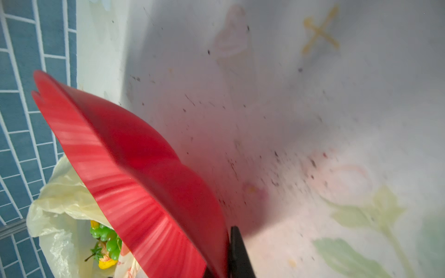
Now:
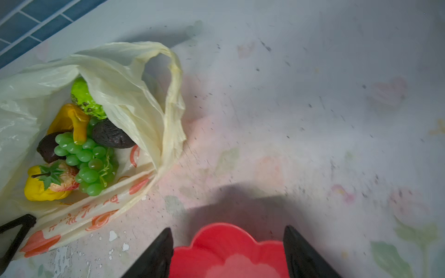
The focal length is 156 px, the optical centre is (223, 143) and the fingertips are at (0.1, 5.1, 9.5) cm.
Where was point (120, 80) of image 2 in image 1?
[65, 188]
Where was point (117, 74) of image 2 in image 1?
[61, 186]
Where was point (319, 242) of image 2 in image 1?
[263, 255]
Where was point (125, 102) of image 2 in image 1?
[70, 203]
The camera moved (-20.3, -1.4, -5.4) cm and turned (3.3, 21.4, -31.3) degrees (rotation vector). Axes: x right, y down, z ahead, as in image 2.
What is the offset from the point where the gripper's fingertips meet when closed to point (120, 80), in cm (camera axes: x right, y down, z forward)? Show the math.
Match in image 1: (65, 188)
Lens distortion: small
Corrected for the turn = (65, 188) rotated by (-3.3, -21.4, 31.3) degrees = (-146, 52)
Disparity in x = -146 - 120 = -266 px
Pixels from centre = -146 - 223 = -369 px
Depth = (focal length * move right - pixels from centre * move ahead) / disparity = (156 * (-20.3) - (-369) * (-5.4)) / (-266) = (-3166.8 - 1992.6) / (-266) = -5159.4 / (-266) = 19.4 cm
Right of the camera: about -12.9 cm
Down from the camera: about -7.3 cm
Offset = (right, down, depth) - fingertips = (-12.9, -7.3, 19.4) - (0.1, 5.1, 9.5) = (-13.0, -12.4, 9.9) cm
If I closed now, would that point be between the fingertips? no
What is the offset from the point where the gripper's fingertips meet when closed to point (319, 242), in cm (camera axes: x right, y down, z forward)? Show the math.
Match in image 1: (263, 255)
Lens distortion: small
Corrected for the turn = (263, 255) rotated by (-3.3, -21.4, 31.3) degrees = (134, 264)
Disparity in x = 134 - 319 = -185 px
Pixels from centre = 134 - 223 = -89 px
Depth = (focal length * move right - pixels from centre * move ahead) / disparity = (156 * (-20.3) - (-89) * (-5.4)) / (-185) = (-3166.8 - 480.6) / (-185) = -3647.4 / (-185) = 19.7 cm
Right of the camera: about 12.1 cm
Down from the camera: about 11.7 cm
Offset = (right, down, depth) - fingertips = (12.1, 11.7, 19.7) - (0.1, 5.1, 9.5) = (12.0, 6.6, 10.2) cm
If I closed now, would that point be between the fingertips? no
